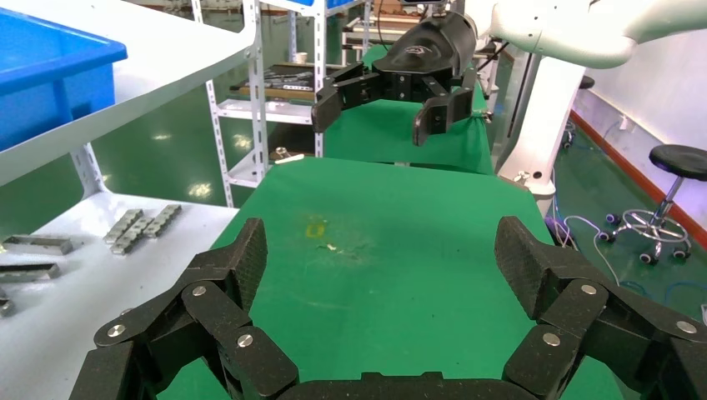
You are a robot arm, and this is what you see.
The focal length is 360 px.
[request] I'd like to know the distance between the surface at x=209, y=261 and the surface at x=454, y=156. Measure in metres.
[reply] Roughly 1.248 m
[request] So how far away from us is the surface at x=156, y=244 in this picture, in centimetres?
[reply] Roughly 70.8 cm
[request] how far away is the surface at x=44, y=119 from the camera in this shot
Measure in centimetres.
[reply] Roughly 30.3 cm
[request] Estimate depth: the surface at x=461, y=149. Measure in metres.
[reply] Roughly 1.271 m
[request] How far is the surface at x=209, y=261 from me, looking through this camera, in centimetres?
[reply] Roughly 12.4 cm
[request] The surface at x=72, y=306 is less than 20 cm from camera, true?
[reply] No
